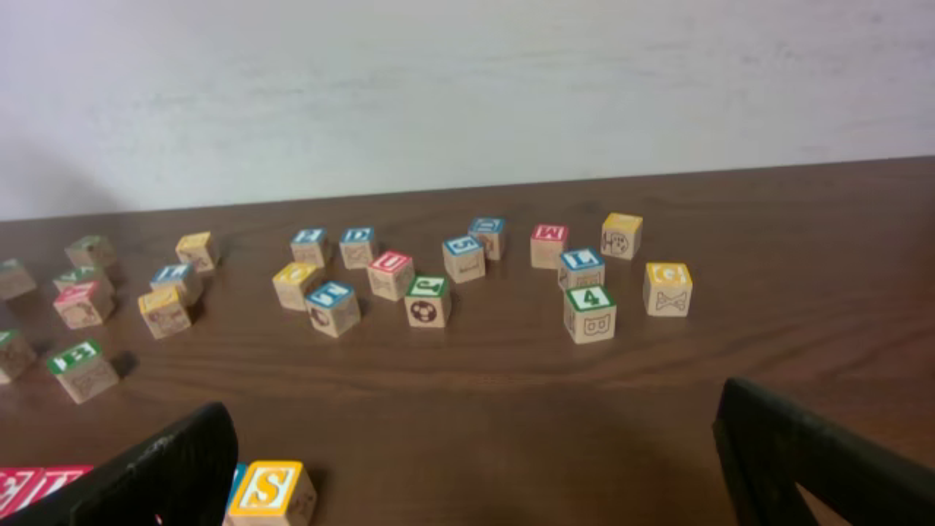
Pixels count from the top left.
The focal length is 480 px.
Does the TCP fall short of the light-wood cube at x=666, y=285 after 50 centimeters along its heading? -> no
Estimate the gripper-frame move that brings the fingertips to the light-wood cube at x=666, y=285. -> right by 15.2 centimeters, down by 9.4 centimeters and forward by 24.6 centimeters
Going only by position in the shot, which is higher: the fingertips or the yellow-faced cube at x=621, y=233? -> the yellow-faced cube at x=621, y=233
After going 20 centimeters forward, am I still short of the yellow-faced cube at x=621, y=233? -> yes
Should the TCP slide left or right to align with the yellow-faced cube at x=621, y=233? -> right
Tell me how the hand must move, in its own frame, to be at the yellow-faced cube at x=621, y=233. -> right by 14.3 centimeters, down by 8.5 centimeters and forward by 33.4 centimeters
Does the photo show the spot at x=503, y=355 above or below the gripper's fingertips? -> above
